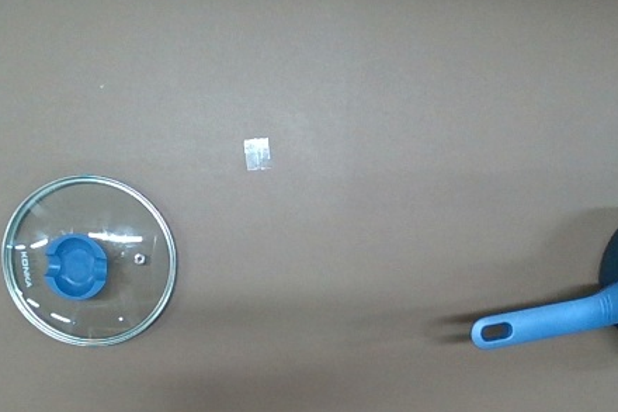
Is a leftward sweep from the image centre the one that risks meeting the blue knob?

yes

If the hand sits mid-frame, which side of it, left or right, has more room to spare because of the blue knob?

right

